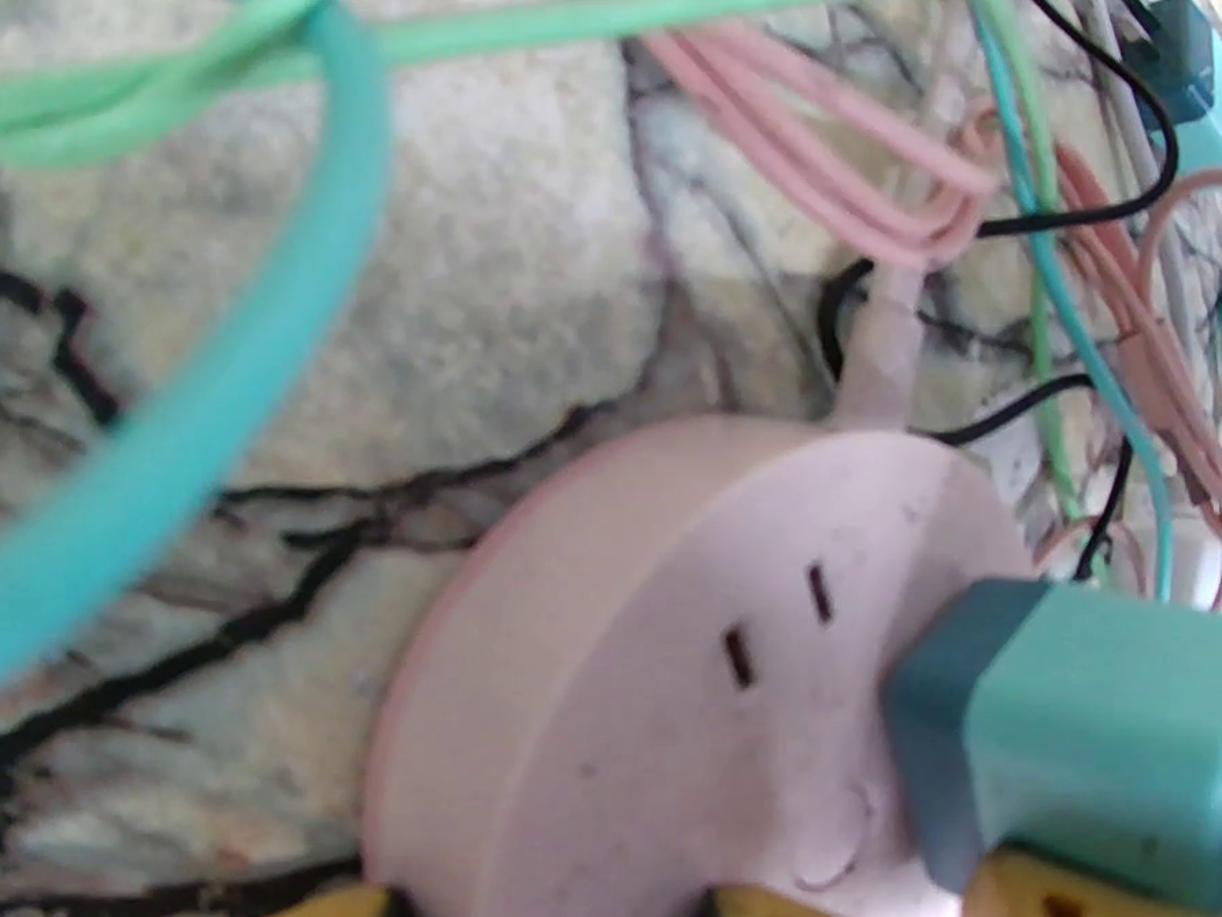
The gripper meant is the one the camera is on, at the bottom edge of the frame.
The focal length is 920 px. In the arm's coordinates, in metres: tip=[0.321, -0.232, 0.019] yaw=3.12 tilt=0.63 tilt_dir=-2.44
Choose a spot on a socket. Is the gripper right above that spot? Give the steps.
Socket: pixel (629, 713)
Where the gripper would land: (506, 897)
Offset right in the image ~ 0.006 m
Offset up in the image ~ 0.025 m
Image right, in the arm's axes = (cos(yaw), sin(yaw)) = (cos(3.12), sin(3.12)) = (-1.000, 0.022)
Image up, in the arm's axes = (-sin(yaw), cos(yaw)) = (-0.022, -1.000)
Move = offset right * image right + offset up * image up = 0.006 * (-1.000, 0.022) + 0.025 * (-0.022, -1.000) = (-0.007, -0.025) m
Goal = tip + move = (0.321, -0.232) + (-0.007, -0.025) = (0.314, -0.257) m
Length of the move = sqrt((-0.007)**2 + (-0.025)**2) = 0.026 m
Lined up (within 0.02 m)? 0.026 >= 0.02, so no
